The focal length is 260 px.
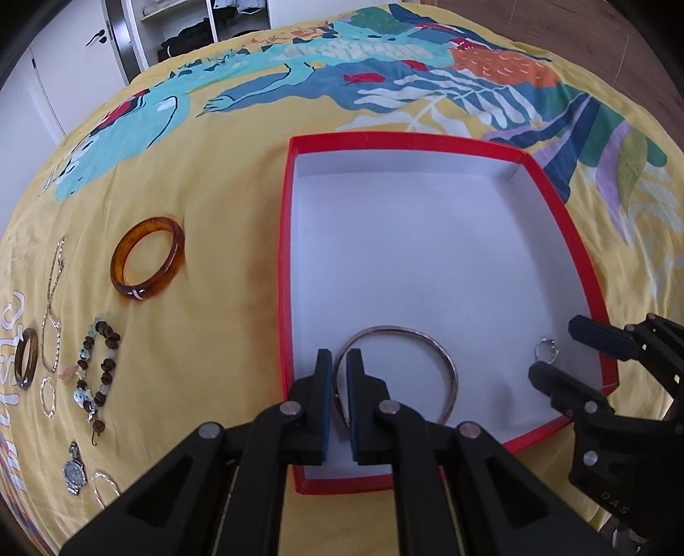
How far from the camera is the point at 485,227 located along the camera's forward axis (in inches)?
6.89

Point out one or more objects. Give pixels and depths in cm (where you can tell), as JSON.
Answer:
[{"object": "yellow patterned bedspread", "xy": [222, 265], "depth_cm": 16.2}, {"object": "wristwatch", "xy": [75, 470]}, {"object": "silver bangle", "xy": [449, 363]}, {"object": "red-rimmed box", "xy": [568, 239]}, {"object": "amber bangle", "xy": [147, 256]}, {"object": "brown ring", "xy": [26, 357]}]

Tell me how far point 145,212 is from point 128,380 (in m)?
0.151

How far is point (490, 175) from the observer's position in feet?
0.630

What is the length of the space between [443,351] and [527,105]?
455 mm

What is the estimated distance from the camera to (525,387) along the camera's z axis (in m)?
0.126

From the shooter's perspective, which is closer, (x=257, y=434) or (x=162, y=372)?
(x=257, y=434)

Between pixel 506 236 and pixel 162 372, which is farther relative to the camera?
pixel 506 236

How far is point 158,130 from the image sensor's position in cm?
26.5

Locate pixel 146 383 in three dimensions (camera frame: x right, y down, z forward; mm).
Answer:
(-123, 61, 127)

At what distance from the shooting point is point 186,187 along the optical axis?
0.645 ft

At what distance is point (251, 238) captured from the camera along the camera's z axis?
170 mm

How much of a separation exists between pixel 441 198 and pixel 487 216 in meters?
0.041

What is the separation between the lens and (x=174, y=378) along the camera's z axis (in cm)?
13.0

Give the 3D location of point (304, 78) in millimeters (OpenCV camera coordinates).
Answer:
(-51, -312, 298)

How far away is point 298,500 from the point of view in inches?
4.05

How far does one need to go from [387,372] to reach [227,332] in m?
0.094
